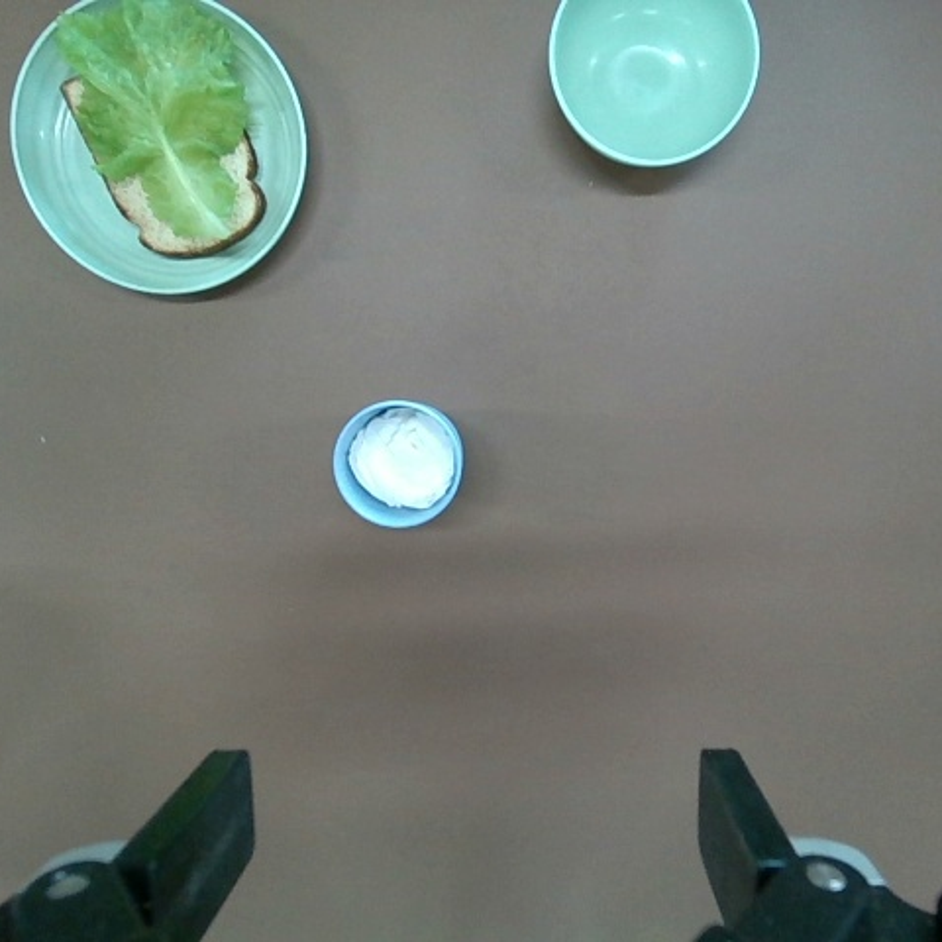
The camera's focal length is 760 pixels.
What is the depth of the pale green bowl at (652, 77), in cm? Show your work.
Physical span ≈ 13.1 cm
Edges: (552, 83), (754, 83)
Apparent span = 754 - 552 = 202 px
Distance = focal length × physical span / apparent span = 760 × 13.1 / 202 = 49.3 cm
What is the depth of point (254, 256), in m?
0.523
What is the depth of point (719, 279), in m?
0.554
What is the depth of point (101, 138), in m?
0.512
